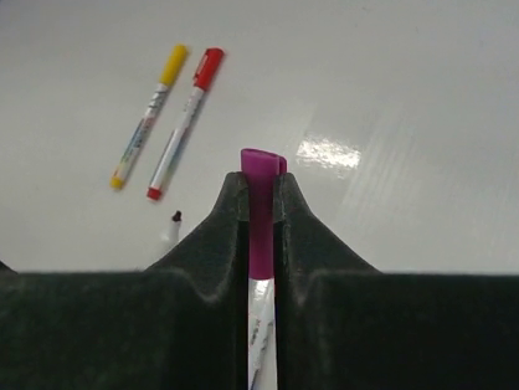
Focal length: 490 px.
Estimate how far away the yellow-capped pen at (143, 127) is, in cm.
43.7
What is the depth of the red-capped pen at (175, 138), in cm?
41.5
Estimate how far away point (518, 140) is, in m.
0.29
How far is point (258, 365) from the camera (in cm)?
29.2
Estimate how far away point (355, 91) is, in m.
0.36
